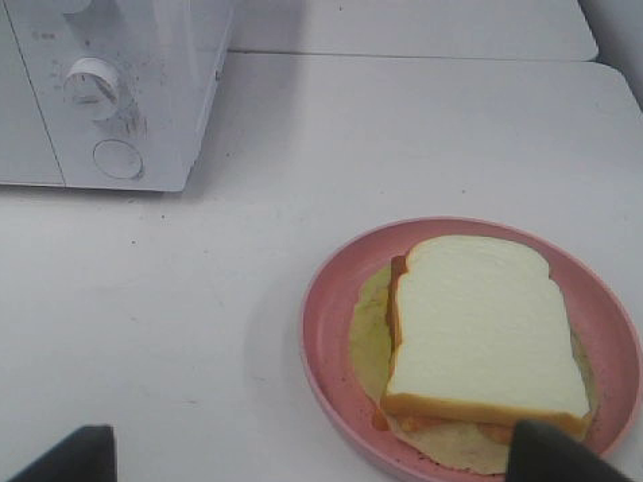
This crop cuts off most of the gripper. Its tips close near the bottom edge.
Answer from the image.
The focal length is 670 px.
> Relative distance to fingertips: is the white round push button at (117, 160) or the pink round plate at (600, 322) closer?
pink round plate
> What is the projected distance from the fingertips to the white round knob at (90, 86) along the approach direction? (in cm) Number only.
36.2
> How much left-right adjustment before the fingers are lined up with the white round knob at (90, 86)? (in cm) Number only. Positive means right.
-13.6
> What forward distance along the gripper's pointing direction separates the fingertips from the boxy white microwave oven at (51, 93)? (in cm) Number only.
38.8
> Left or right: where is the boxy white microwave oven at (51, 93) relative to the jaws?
left
